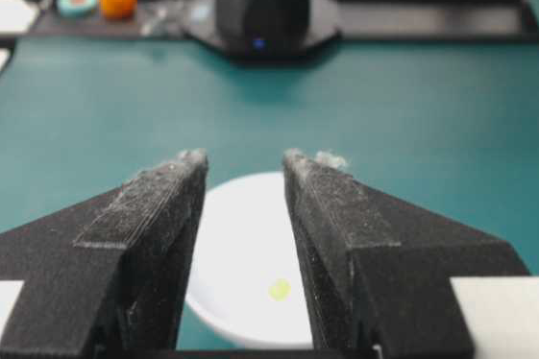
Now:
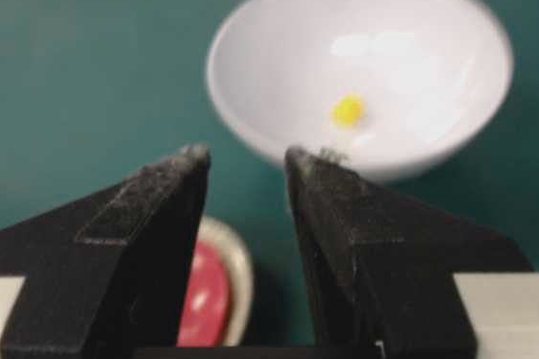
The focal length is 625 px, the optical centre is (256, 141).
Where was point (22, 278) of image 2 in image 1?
on the gripper
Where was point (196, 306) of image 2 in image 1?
out of view
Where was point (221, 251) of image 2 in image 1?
out of view
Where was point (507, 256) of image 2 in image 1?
on the gripper
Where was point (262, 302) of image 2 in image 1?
out of view
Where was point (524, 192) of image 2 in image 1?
out of view
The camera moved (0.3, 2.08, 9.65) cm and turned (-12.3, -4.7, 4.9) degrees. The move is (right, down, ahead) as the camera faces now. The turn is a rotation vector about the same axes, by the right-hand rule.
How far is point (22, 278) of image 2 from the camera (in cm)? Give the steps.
In image 1: it moves with the camera, so can't triangulate
Depth ≈ 8.4 cm
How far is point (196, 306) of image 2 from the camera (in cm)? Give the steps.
In image 1: out of view, so can't triangulate
Depth ≈ 28.7 cm
